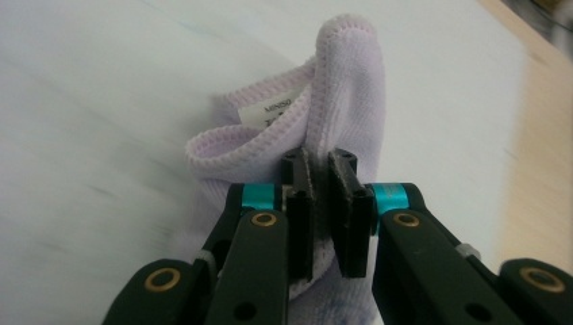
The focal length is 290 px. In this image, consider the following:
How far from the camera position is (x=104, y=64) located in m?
0.126

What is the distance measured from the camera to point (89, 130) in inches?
4.61

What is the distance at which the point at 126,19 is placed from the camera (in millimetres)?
135

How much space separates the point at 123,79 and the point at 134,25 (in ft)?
0.096

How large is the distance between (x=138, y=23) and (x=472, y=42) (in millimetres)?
242

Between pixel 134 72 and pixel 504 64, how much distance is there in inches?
10.97

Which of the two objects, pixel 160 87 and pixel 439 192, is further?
pixel 439 192

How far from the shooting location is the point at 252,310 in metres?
0.047

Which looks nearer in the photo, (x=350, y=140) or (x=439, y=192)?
(x=350, y=140)

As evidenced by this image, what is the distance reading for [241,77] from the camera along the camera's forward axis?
0.149 m

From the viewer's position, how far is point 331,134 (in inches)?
4.17

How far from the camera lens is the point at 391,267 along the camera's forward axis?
0.218 feet

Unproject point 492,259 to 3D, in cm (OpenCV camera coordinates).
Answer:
(12.7, 6.0, 17.9)

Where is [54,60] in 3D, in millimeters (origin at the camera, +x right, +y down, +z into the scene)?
(-95, -42, 120)

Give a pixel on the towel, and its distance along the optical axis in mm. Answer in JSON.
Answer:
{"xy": [338, 87], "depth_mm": 106}

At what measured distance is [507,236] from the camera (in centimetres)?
19.0

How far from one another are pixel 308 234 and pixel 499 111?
0.725 ft

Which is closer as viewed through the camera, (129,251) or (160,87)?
(129,251)
